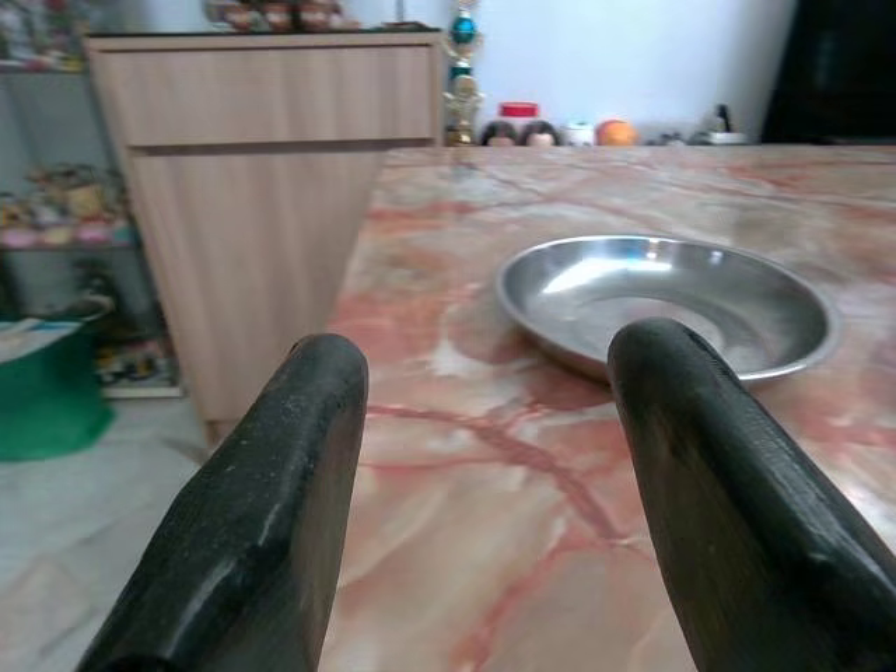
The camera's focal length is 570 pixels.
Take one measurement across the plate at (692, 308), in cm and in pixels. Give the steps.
True size ≈ 18.8 cm
Endpoints: (503, 310), (833, 307)
Size in the image = √((833 − 503)² + (310 − 307)²) = 330 px
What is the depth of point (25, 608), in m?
1.012
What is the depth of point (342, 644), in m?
0.178
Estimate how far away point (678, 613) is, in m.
0.083
